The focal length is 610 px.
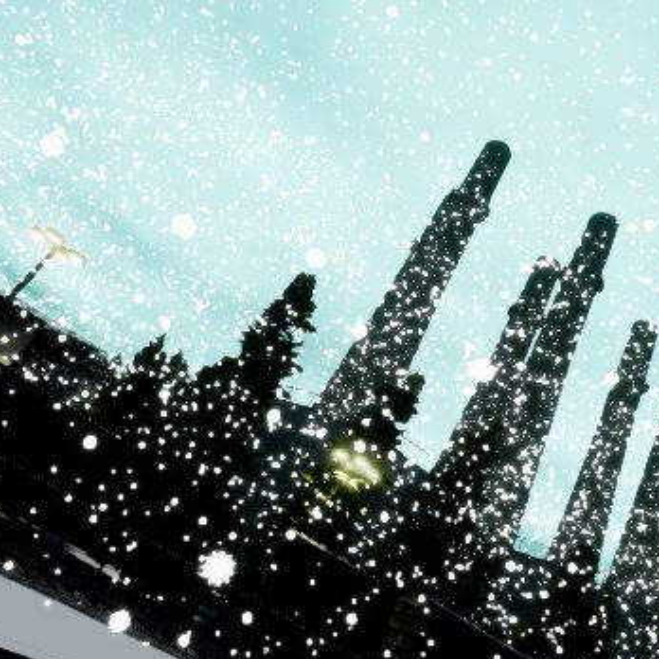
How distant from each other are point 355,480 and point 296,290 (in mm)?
12807

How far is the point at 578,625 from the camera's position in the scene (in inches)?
1452

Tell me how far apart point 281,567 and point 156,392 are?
2262 cm

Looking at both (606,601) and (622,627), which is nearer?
(606,601)

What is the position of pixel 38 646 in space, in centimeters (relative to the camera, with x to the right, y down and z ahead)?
(-470, 522, 1067)

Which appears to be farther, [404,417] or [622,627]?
[622,627]

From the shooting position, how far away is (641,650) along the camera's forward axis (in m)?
40.2

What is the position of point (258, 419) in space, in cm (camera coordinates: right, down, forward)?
(-399, 538, 3680)

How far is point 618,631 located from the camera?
4036 centimetres

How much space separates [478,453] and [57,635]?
2654 cm

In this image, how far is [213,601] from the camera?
78.9 feet

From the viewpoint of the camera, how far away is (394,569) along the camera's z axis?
33951mm

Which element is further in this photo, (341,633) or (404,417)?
(404,417)

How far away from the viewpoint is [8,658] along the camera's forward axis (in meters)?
9.79

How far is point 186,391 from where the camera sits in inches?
1476

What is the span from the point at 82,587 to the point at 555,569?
35474mm

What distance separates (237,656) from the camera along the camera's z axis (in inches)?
948

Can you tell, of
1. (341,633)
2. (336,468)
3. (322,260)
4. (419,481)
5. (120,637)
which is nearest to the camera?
(322,260)

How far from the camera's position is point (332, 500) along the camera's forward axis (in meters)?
31.2

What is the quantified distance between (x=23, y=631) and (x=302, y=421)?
2940 cm

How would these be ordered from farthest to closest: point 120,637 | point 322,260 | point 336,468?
point 336,468
point 120,637
point 322,260

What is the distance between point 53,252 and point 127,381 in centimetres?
805

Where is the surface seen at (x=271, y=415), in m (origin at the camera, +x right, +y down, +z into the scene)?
(-0.53, 0.85, 6.04)
